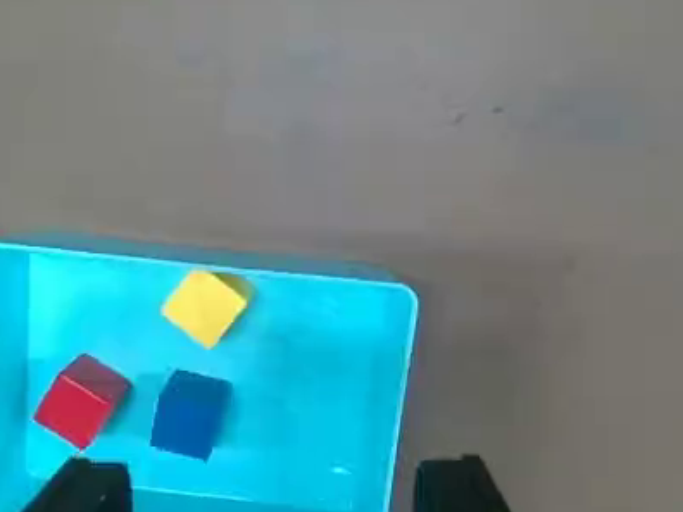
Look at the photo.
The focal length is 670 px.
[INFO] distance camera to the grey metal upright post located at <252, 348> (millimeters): Not in this picture.
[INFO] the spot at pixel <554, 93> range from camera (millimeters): 519
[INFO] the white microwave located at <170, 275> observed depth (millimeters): Can't see any white microwave.
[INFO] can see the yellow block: Yes.
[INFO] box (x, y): <332, 357>
